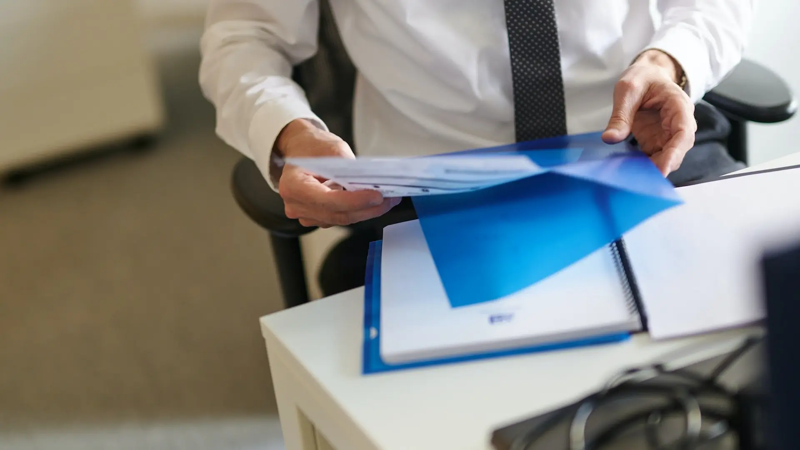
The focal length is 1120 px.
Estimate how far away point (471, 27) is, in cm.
132.1
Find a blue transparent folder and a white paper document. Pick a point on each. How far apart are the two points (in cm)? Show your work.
Blue transparent folder: at (540, 214), depth ≈ 103.7 cm
White paper document: at (498, 318), depth ≈ 95.2 cm
Offset in the image plane ≈ 10.1 cm
Depth offset = 103.7 - 95.2 = 8.5 cm
Total distance = √(offset in the image plane² + depth offset²) = √(10.1² + 8.5²) = 13.2 cm
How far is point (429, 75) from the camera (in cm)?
135.1
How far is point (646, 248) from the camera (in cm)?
101.7
